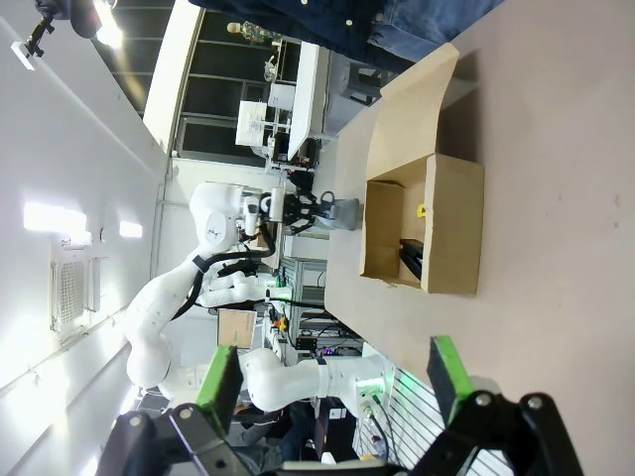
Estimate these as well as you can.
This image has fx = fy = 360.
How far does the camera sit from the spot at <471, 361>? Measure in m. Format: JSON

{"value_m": 0.445}

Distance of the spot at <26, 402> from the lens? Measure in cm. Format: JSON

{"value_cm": 165.4}

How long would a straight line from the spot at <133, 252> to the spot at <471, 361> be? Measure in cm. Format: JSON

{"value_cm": 493.0}

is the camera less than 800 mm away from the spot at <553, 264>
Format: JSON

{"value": true}

